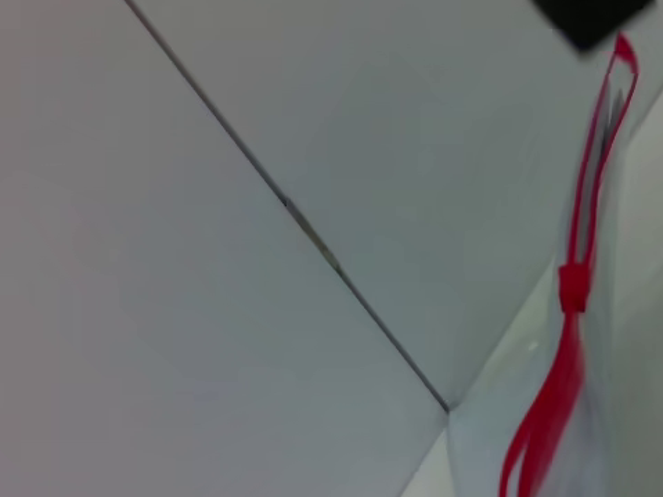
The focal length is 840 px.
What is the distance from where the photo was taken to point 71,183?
12.52 inches

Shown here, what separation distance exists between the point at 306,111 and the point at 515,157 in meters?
0.151

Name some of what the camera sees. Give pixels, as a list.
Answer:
- zipper [576, 218]
- small red slider [572, 288]

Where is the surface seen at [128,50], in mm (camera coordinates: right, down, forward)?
(-77, -75, 327)

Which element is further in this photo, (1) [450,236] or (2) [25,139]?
(1) [450,236]

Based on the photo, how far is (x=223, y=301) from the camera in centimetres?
36.1

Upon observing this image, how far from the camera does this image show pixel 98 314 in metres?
0.328

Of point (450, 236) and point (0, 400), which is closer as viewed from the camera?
point (0, 400)

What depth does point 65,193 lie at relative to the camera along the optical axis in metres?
0.317

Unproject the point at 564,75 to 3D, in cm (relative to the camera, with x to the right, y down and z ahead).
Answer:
(13.6, -10.2, 49.6)

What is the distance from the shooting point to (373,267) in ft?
1.358

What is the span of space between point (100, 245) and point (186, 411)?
0.080 m

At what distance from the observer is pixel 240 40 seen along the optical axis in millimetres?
354

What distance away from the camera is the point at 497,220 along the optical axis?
1.547ft

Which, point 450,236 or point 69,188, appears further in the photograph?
point 450,236

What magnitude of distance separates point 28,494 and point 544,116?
0.336 meters

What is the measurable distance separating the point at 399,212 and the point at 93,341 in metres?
0.165

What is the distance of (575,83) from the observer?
50.3 cm
